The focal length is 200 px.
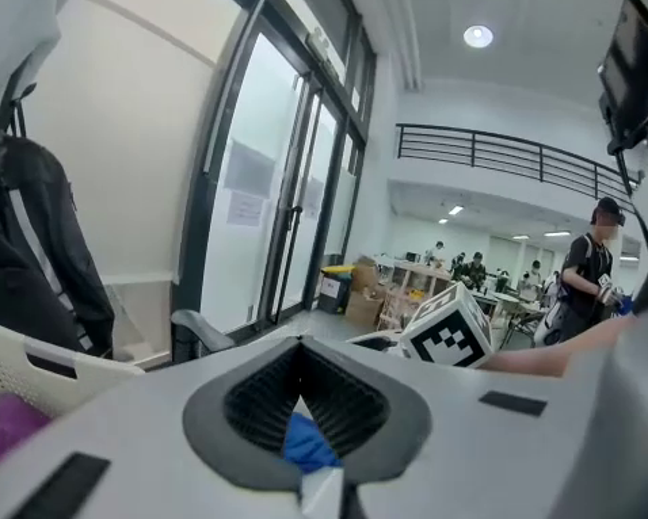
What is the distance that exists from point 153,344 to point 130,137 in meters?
1.15

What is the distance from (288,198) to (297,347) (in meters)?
1.62

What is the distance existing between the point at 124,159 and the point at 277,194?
108.4cm

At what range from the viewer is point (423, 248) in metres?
4.98

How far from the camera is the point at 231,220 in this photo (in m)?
1.18

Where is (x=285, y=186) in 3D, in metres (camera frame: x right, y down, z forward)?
(-0.300, -0.583, 1.538)

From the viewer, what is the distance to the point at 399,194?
14.394ft

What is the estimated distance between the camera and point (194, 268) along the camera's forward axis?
99.9cm

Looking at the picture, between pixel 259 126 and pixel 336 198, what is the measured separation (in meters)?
1.57

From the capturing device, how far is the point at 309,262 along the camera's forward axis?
2377 millimetres

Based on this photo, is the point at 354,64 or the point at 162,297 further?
the point at 354,64

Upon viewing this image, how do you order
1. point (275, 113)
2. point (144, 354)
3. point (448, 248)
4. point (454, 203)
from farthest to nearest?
point (448, 248) → point (454, 203) → point (275, 113) → point (144, 354)

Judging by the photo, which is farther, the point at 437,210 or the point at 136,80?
the point at 437,210

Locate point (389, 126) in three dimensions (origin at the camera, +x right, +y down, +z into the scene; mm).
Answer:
(1248, -2345, 3214)

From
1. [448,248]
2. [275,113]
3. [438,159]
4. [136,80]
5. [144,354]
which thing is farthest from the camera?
[448,248]

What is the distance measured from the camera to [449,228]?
4784 mm

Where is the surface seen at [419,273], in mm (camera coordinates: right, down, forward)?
(935, 142, 1960)

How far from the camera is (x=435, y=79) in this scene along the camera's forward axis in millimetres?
3329

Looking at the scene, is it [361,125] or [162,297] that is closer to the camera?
[162,297]

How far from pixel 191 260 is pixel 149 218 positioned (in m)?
0.32

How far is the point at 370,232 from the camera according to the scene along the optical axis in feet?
10.89

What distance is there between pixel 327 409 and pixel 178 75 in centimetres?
125.6

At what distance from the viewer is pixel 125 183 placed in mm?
582
